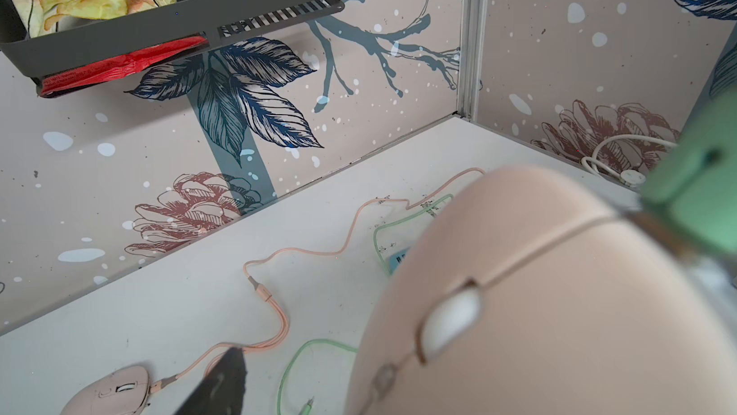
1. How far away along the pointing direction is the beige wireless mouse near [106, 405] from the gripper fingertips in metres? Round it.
0.15 meters
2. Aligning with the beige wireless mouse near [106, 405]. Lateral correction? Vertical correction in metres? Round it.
Left 0.27 meters, then down 0.29 meters
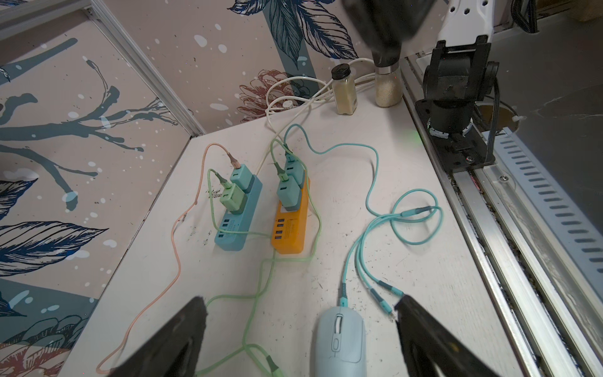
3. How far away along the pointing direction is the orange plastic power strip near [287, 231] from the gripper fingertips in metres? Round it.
0.23 meters
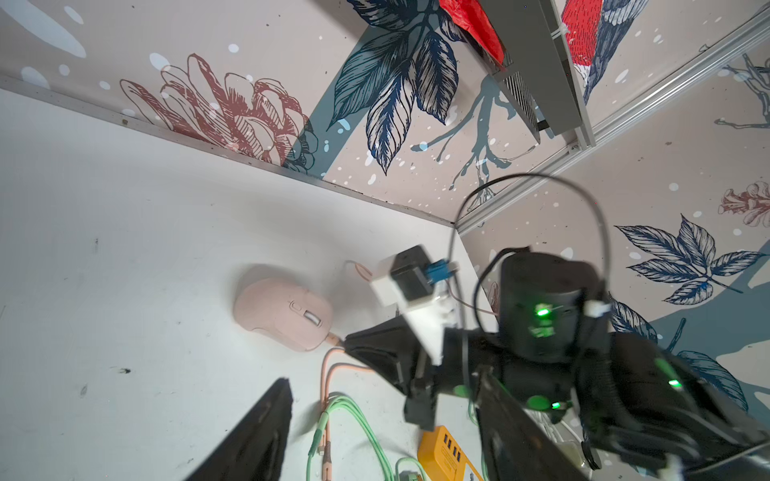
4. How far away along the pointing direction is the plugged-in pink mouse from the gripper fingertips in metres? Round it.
0.15 meters
